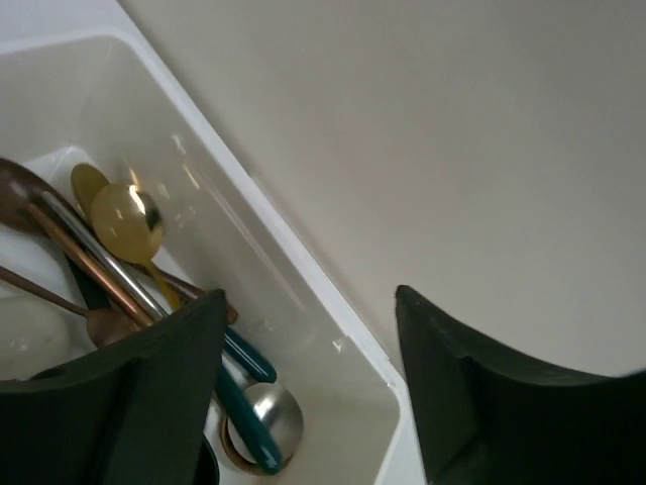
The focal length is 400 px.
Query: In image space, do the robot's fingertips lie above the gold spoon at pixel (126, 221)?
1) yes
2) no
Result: 2) no
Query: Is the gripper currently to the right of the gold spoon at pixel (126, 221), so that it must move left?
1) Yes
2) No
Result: 1) Yes
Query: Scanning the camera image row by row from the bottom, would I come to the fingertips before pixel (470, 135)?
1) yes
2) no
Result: 1) yes
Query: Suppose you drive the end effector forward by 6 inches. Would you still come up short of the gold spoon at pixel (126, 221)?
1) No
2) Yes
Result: 1) No
